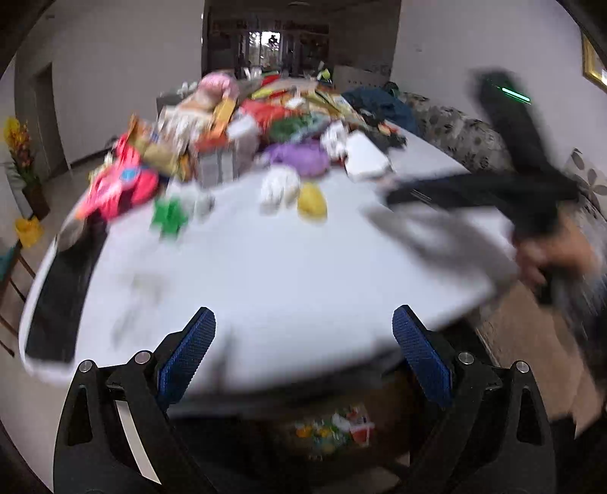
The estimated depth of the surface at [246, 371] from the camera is 5in.
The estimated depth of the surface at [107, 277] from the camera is 6in.
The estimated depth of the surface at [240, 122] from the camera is 9in.
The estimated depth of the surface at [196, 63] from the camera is 81in.
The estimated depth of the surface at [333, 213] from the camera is 10in.
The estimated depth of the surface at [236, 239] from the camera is 8in.
